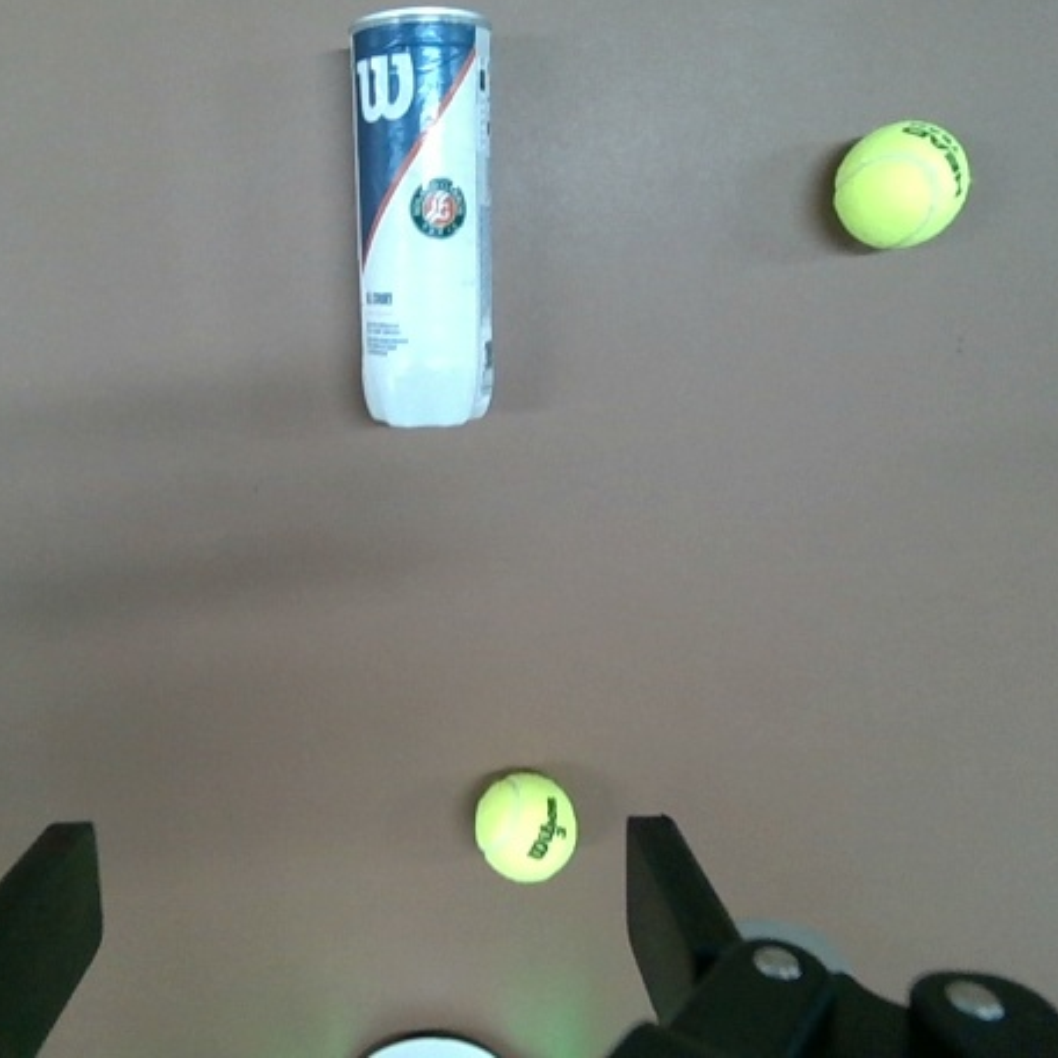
Prompt: For a 10 centimeters opening, is the can narrow enough?
Response: Yes

Prompt: Please tell me the depth of the ball at (x=906, y=177) as seen from the camera. In centimeters, please.
Response: The photo places the ball at (x=906, y=177) at a depth of 47.1 centimeters.

Prompt: Say the depth of the can. In centimeters, please.
Response: The photo places the can at a depth of 44.1 centimeters.

Prompt: What's the end-to-end length of the can, in centimeters?
Response: The maximum extent of the can is roughly 20.8 centimeters.

